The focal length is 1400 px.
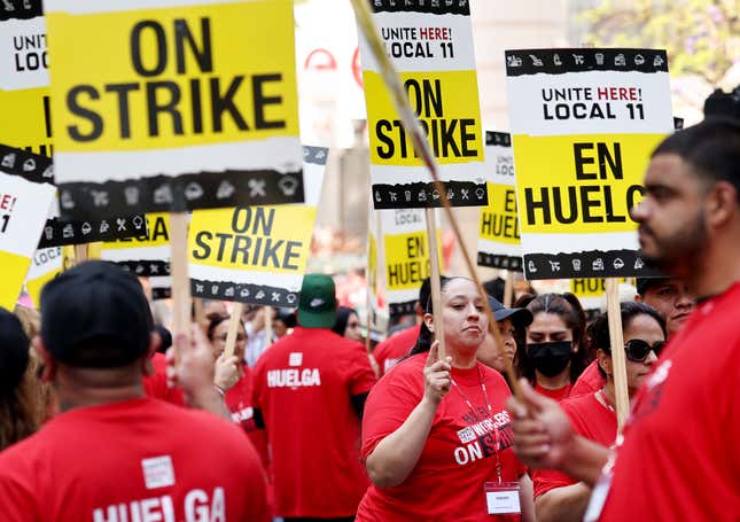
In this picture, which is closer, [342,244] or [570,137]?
[570,137]

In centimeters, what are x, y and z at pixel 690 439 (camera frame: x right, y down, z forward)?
(80, 45, 350)

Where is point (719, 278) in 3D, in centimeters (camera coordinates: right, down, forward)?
(93, 5, 372)

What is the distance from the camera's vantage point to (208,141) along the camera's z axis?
4.46 metres

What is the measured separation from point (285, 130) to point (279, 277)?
4.69 meters

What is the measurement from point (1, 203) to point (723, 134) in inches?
169

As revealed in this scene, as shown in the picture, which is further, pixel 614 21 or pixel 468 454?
pixel 614 21

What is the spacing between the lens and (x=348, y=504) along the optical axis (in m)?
9.80

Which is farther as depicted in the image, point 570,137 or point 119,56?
point 570,137

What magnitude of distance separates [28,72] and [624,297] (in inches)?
174

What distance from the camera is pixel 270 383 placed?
32.9 ft

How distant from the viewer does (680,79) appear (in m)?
23.2

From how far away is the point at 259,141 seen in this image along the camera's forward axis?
4.52 meters

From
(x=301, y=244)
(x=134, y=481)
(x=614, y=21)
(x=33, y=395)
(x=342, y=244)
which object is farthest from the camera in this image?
(x=342, y=244)

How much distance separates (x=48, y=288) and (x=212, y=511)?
807mm

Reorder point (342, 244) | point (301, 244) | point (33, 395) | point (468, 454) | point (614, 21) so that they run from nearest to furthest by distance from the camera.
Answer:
point (33, 395) → point (468, 454) → point (301, 244) → point (614, 21) → point (342, 244)

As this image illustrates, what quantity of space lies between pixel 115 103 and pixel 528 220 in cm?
286

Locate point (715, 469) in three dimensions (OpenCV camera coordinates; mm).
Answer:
(862, 521, 3486)

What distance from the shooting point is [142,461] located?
12.5ft

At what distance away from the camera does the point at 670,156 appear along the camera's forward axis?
3.87 metres

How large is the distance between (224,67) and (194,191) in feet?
1.42

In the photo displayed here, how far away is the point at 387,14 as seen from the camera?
7066 mm

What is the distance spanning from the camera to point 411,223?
42.9ft
